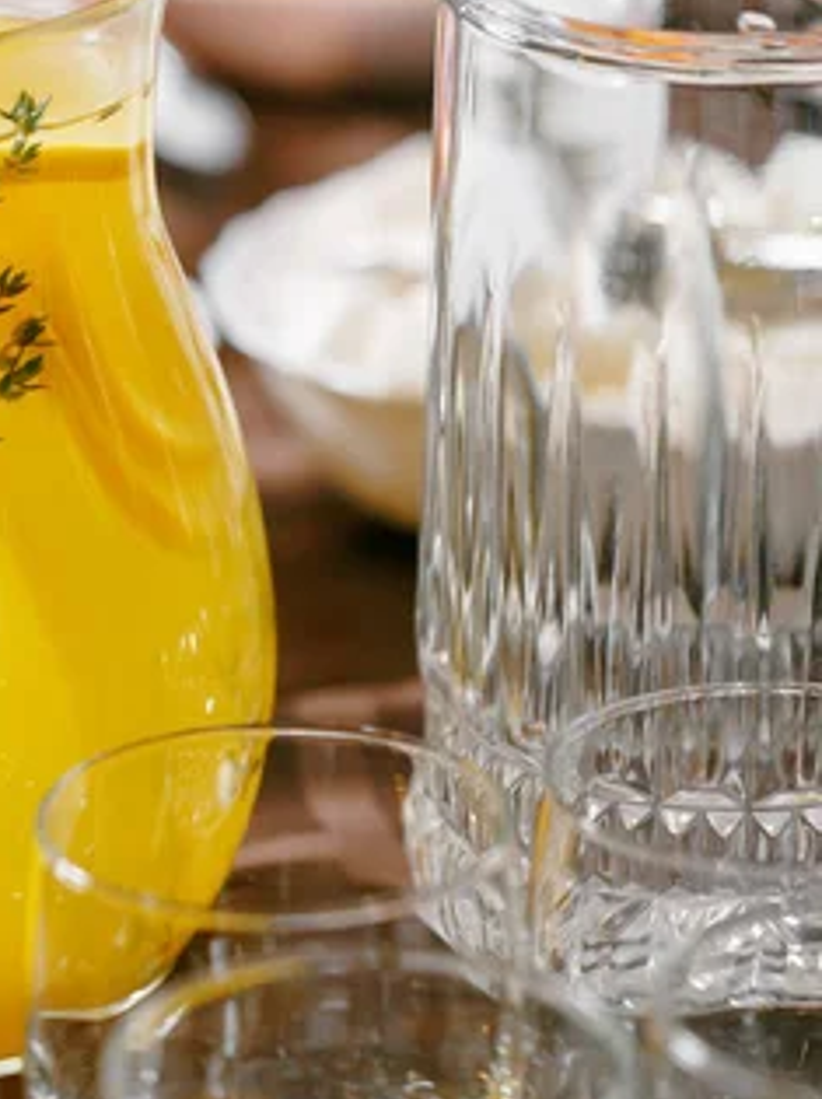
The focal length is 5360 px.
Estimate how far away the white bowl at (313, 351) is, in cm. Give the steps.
Endpoints: (415, 135), (415, 530)
Real size ≈ 9.1 cm
Apparent size = 530 - 135 = 395 px
Distance = focal length * real size / apparent size = 5360 * 9.1 / 395 = 123.5 cm
